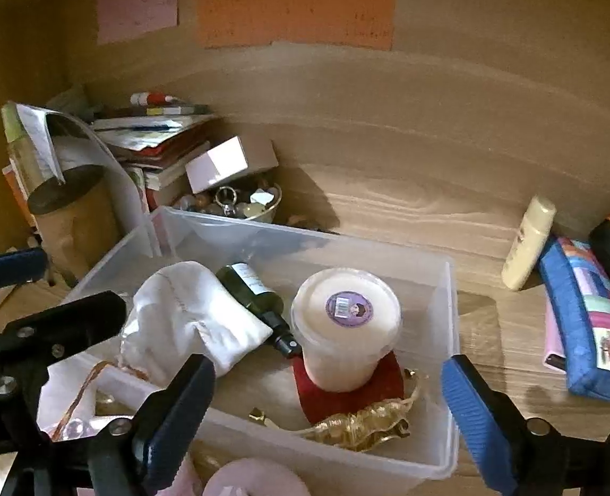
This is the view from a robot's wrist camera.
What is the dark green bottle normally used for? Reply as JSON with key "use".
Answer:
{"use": "holding and dispensing liquid"}
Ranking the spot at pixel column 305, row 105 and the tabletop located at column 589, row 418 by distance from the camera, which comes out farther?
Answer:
spot at pixel column 305, row 105
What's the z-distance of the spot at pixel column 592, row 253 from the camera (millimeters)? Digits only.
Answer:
246
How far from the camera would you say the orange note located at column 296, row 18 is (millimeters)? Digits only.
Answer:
265
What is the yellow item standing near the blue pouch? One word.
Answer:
Bottle
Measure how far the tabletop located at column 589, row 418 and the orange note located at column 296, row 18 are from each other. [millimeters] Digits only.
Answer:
454
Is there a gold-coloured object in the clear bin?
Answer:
Yes, near the front.
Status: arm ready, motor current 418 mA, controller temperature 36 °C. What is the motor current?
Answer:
The motor current is 418 mA.
